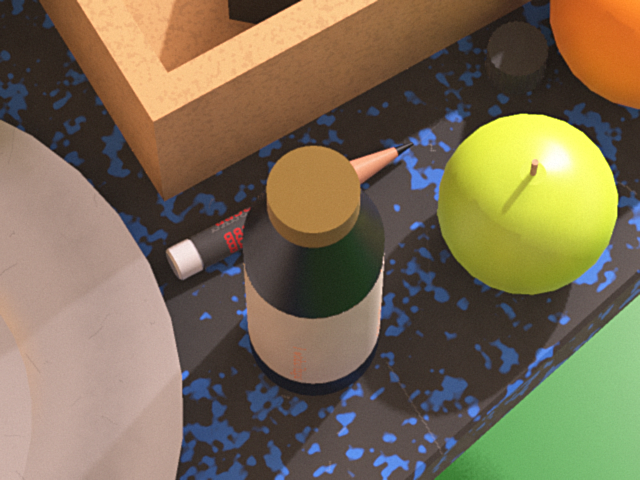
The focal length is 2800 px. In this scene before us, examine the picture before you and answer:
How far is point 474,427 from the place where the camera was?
3.338ft

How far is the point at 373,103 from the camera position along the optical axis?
1.058 m

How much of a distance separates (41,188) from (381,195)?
126 mm

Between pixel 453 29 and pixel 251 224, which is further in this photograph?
pixel 453 29

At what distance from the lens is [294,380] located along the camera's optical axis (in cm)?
100.3

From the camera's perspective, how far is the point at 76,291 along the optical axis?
1.019m

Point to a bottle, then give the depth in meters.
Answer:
(313, 273), 0.913 meters

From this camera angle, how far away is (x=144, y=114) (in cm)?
98.3

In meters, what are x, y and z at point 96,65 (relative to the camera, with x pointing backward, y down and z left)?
(-1.026, -0.064, 0.082)

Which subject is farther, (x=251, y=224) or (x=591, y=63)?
(x=591, y=63)

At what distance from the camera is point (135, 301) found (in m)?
1.015

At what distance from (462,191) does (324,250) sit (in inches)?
3.97

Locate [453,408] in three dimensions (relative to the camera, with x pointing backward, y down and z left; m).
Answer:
(-1.015, 0.061, -0.048)

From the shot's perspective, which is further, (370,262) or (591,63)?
(591,63)

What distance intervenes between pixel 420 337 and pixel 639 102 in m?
0.117

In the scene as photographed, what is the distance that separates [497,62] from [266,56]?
0.347 feet

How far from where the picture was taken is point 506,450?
5.867 ft

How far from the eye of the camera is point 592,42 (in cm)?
101.0
